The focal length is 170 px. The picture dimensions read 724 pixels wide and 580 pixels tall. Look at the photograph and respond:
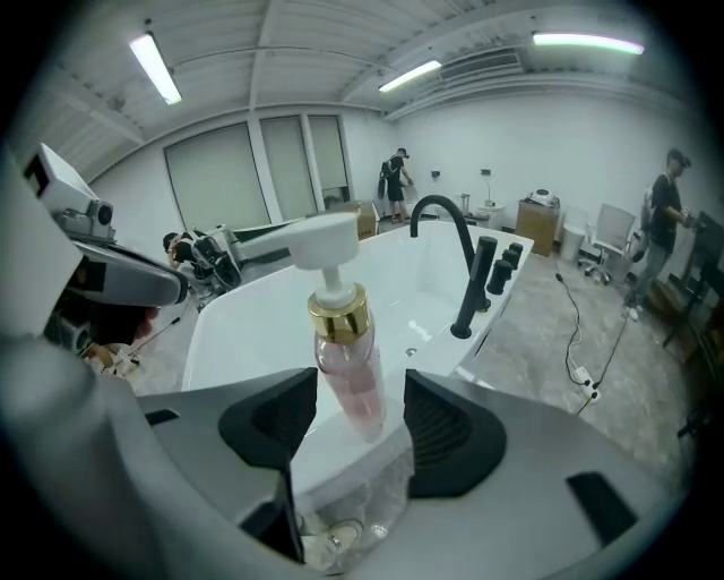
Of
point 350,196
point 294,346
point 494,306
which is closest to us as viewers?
point 494,306

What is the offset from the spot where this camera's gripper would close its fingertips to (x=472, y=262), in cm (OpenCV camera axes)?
(25.9, -11.1, 24.4)

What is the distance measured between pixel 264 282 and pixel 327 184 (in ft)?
11.751

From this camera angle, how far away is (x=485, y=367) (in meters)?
0.746

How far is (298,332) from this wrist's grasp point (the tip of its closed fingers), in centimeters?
77.4

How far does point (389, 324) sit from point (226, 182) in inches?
147.98

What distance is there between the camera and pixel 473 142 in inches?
89.40

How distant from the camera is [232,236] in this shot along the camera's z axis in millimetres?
2763

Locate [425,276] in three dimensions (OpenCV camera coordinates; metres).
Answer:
(0.464, -0.076, 1.204)

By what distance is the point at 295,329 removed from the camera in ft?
2.587

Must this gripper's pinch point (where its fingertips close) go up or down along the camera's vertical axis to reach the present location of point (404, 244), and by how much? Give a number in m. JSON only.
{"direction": "up", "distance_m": 0.341}

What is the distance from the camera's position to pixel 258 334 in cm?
68.2

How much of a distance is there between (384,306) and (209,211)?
367.0cm

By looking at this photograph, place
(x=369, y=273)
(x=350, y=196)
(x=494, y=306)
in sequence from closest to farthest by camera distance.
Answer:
(x=494, y=306)
(x=369, y=273)
(x=350, y=196)

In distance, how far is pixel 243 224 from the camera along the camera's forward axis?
9.545 feet

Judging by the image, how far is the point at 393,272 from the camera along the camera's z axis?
3.583ft

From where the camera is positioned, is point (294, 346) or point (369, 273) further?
point (369, 273)

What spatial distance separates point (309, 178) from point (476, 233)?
3.556m

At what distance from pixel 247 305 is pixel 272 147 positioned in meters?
3.594

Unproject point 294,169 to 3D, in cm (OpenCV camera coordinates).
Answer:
(-138.7, -242.3, 297.3)

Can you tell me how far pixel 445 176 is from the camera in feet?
10.207

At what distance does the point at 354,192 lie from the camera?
3.710 metres

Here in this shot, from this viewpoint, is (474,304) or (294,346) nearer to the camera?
(474,304)

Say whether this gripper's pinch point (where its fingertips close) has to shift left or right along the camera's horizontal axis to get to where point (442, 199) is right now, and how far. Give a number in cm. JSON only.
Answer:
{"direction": "right", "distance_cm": 19.8}

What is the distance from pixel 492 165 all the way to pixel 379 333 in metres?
3.555

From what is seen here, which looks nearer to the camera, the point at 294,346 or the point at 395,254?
the point at 294,346

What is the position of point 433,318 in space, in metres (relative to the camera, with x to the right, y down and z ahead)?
(0.428, 0.188, 0.970)
